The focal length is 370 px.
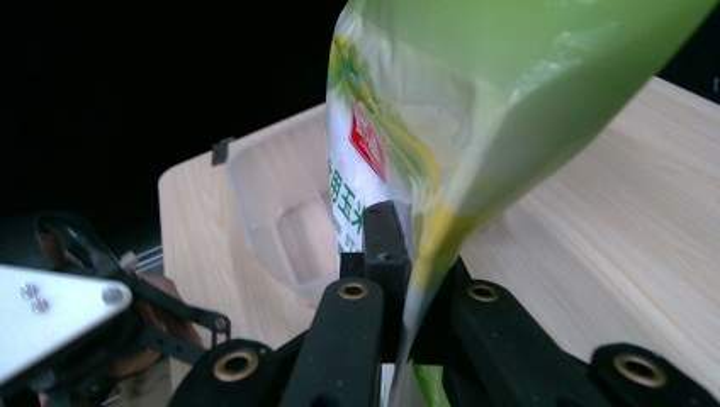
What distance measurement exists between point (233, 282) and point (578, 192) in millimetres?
345

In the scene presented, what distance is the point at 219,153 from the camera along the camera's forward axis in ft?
1.631

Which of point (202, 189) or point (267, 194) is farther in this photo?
point (202, 189)

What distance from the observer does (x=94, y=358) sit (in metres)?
0.181

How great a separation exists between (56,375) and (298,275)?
199 millimetres

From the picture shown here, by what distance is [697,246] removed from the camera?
0.294 metres

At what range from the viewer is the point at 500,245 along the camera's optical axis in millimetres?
331

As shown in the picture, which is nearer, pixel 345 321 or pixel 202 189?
pixel 345 321

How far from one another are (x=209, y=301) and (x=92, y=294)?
0.686ft

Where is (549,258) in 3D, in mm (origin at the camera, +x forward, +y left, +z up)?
(314, -163, -46)

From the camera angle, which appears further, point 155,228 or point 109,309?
point 155,228

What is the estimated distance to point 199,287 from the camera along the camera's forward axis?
14.35 inches

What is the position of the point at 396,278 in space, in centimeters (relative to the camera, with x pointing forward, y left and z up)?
(8.0, -0.8, -1.6)

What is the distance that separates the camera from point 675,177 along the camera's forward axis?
0.340m

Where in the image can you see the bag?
(442, 128)

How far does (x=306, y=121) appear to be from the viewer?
1.161ft

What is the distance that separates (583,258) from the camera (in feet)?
1.008

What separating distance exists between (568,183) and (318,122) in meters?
0.252
